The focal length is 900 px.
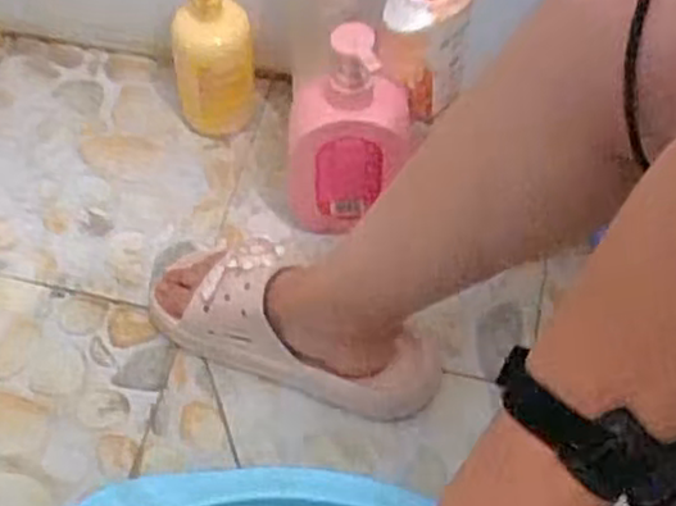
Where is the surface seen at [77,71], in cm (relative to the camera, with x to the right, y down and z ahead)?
(-28.6, -20.0, 97.9)

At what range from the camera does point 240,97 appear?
0.888 meters

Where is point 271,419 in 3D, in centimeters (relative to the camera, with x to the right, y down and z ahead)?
(-5.7, 14.1, 75.6)

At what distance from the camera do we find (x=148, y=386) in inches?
29.95

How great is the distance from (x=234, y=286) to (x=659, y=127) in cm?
37.3

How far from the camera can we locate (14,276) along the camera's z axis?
82.3 cm

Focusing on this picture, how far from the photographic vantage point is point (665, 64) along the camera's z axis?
0.435 meters

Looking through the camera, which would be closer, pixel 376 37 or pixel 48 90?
pixel 376 37

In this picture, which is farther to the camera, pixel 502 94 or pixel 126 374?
pixel 126 374

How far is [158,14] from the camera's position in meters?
0.980

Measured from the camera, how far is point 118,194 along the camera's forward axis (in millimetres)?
887

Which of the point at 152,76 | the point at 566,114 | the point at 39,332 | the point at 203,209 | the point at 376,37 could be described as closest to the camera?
the point at 566,114

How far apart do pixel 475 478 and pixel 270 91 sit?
64.7cm

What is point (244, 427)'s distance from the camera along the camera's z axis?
2.473ft

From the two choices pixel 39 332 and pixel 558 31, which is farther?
pixel 39 332

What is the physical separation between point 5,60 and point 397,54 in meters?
0.492

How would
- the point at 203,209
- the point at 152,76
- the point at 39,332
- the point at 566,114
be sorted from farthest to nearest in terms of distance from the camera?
the point at 152,76 > the point at 203,209 > the point at 39,332 > the point at 566,114

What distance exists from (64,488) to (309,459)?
0.203 metres

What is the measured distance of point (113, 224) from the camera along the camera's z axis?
86.5 cm

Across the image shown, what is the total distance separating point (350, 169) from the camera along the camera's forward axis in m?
0.785

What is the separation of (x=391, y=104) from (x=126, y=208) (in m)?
0.286

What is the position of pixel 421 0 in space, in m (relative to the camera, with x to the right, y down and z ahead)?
(0.065, -0.200, 0.738)

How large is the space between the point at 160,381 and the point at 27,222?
0.737ft
